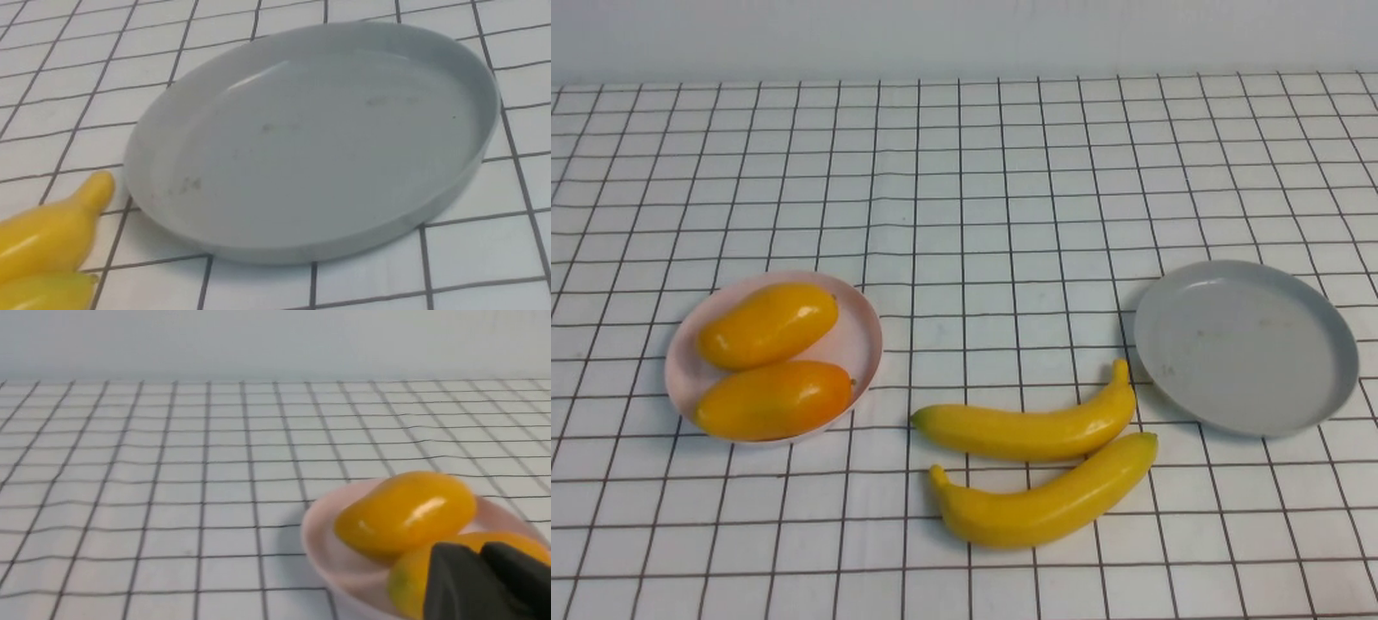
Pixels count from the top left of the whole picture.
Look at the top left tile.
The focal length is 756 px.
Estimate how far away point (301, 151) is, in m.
0.392
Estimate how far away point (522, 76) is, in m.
0.423
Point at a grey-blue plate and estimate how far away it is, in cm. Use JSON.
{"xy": [316, 142], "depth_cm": 39.6}
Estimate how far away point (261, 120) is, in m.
0.419
